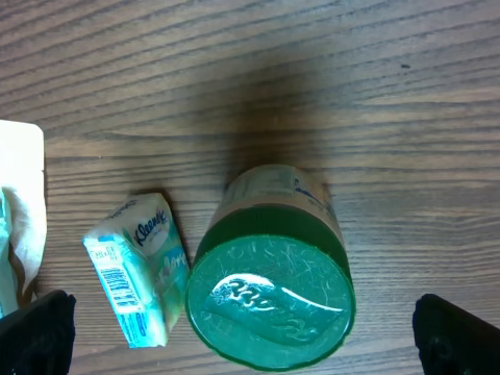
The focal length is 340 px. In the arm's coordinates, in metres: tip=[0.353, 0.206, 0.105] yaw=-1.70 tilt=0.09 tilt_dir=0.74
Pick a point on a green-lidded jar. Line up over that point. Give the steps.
Green-lidded jar: pixel (270, 296)
Where the gripper would land: (257, 257)
Gap right in the image ≈ 0.005 m
Gap up in the image ≈ -0.015 m
Image right, in the arm's axes = (cos(yaw), sin(yaw)) = (cos(-1.70), sin(-1.70)) = (-0.129, -0.992)
Image up, in the arm's axes = (-sin(yaw), cos(yaw)) = (0.992, -0.129)
Move = gap right × image right + gap up × image up = 0.005 × (-0.129, -0.992) + (-0.015) × (0.992, -0.129) = (-0.016, -0.003) m
Target = tip + move = (0.353, 0.206) + (-0.016, -0.003) = (0.337, 0.203) m
Length of the move = √((-0.016)² + (-0.003)²) = 0.016 m
Lined up before the move (within 0.02 m)? 0.016 < 0.02, so yes
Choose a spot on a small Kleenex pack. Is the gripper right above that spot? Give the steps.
Small Kleenex pack: pixel (133, 241)
Where the gripper would land: (257, 257)
Gap right in the image ≈ -0.065 m
Gap up in the image ≈ -0.021 m (measured in the arm's xy plane; from this camera angle, the point appears above the landing spot)
Image right, in the arm's axes = (cos(yaw), sin(yaw)) = (cos(-1.70), sin(-1.70)) = (-0.129, -0.992)
Image up, in the arm's axes = (-sin(yaw), cos(yaw)) = (0.992, -0.129)
Move = gap right × image right + gap up × image up = -0.065 × (-0.129, -0.992) + (-0.021) × (0.992, -0.129) = (-0.012, 0.067) m
Target = tip + move = (0.353, 0.206) + (-0.012, 0.067) = (0.341, 0.273) m
Length of the move = √((-0.012)² + 0.067²) = 0.068 m
Lined up (within 0.02 m)? 0.068 ≥ 0.02, so no
